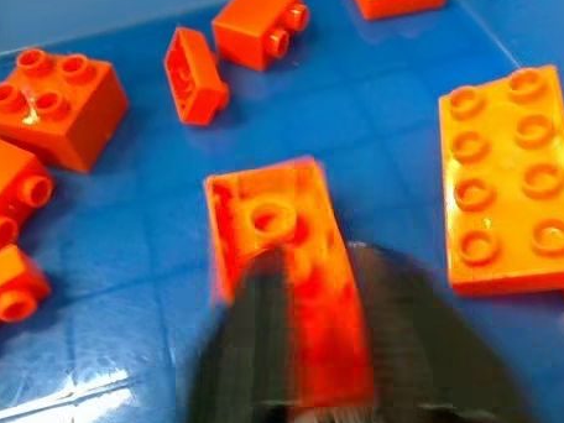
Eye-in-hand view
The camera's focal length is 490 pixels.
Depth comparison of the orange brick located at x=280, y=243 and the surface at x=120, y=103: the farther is the surface at x=120, y=103.
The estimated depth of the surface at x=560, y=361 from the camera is 4.6 inches.
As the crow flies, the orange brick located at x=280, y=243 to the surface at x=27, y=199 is 3.1 inches.
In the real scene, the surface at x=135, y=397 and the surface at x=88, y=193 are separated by 2.6 inches, point to point.
